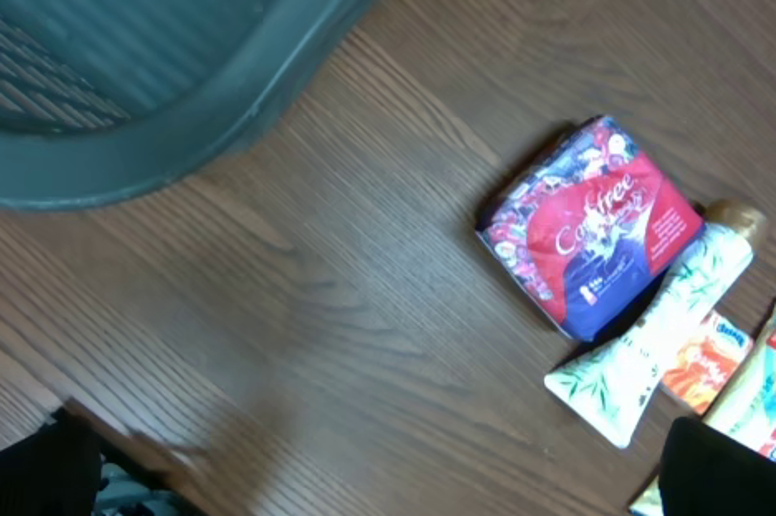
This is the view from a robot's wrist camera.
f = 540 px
If you guide a person facing the camera toward the snack packet at (712, 354) by clock directions, with 12 straight ahead, is it closer to 9 o'clock or 3 o'clock? Return JSON.
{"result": "9 o'clock"}

Is a left pan the correct fix for the tube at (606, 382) being off-centre? Return JSON.
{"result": "no"}

